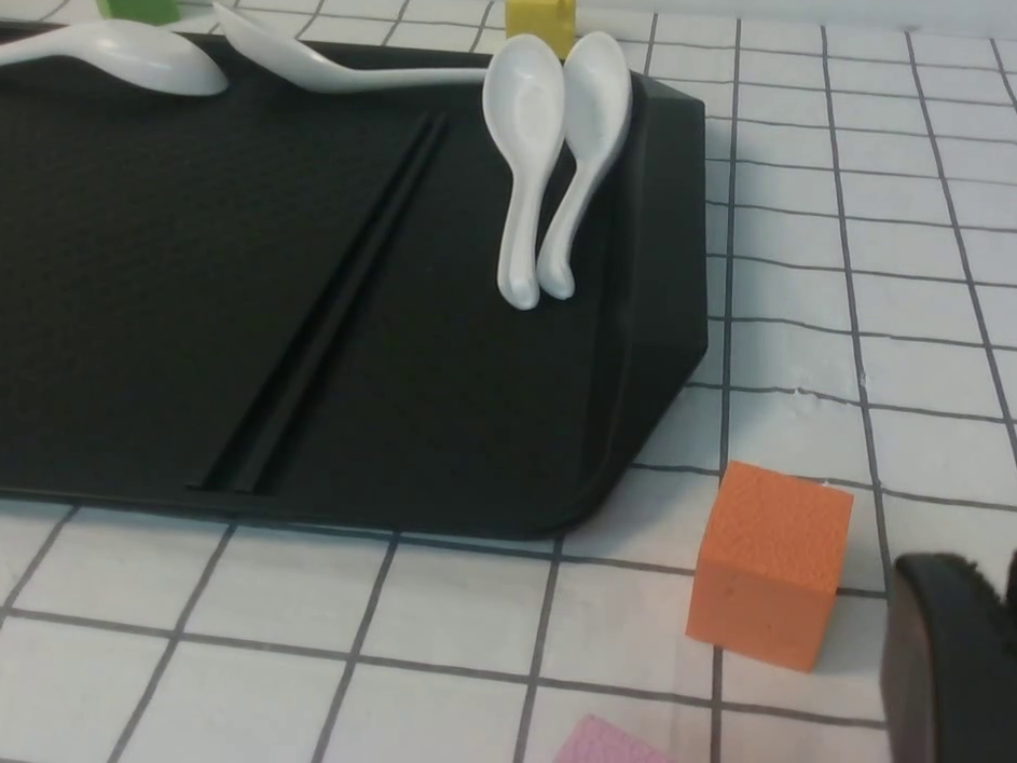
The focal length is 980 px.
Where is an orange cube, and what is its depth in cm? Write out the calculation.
Location: (772, 563)
Edges: (745, 655), (793, 477)
Apparent size = √((793 - 745)² + (655 - 477)²) = 184 px
Real size ≈ 4.8 cm
Depth = focal length · real size / apparent size = 980 · 4.8 / 184 = 25.6 cm
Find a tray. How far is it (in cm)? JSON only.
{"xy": [96, 257], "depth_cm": 37.7}
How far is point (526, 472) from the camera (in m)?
0.303
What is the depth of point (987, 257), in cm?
39.9
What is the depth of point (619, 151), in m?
0.432
